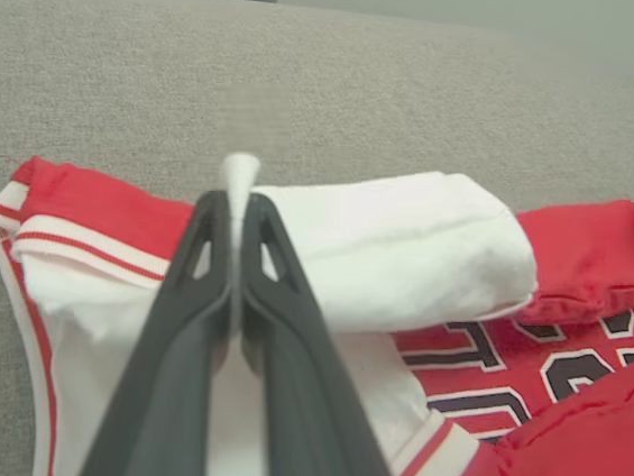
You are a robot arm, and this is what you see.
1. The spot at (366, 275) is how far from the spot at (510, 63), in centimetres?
approx 45.5 centimetres
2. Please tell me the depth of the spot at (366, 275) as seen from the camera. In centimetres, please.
13.7 centimetres, roughly.
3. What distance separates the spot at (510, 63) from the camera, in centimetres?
Maybe 52.6 centimetres.
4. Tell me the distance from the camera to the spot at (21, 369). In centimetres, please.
The depth is 17.6 centimetres.
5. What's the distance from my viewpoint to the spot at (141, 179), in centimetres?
Somewhere near 24.8 centimetres.
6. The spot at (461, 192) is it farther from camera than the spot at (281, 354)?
yes
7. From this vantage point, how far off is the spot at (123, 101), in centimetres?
It's roughly 28.0 centimetres from the lens.
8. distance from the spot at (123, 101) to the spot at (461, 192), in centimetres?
That's roughly 19.6 centimetres.
